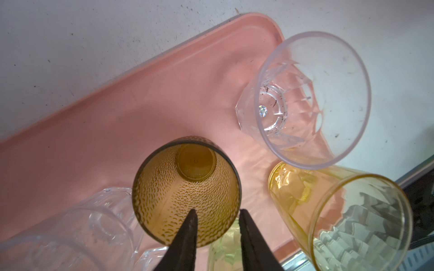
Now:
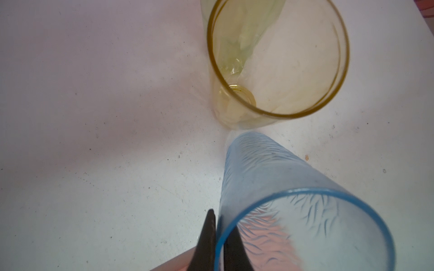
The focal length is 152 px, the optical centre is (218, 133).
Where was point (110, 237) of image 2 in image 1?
[71, 33]
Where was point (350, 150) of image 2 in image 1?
out of view
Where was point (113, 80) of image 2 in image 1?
out of view
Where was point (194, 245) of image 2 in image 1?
[173, 46]
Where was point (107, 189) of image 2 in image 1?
out of view
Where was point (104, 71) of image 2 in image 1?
out of view
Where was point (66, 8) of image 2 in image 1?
out of view
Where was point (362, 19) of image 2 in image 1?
out of view
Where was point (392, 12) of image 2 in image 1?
out of view
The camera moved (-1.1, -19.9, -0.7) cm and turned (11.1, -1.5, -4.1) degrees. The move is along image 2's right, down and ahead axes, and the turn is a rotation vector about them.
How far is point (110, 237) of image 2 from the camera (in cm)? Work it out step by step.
Same point in image 1: (71, 33)
Lens distortion: small, but non-square pixels can throw off triangulation
Depth by eye: about 19.1 cm
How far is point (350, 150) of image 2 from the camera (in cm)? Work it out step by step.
Same point in image 1: out of view, so can't triangulate
Depth by eye: about 23.1 cm
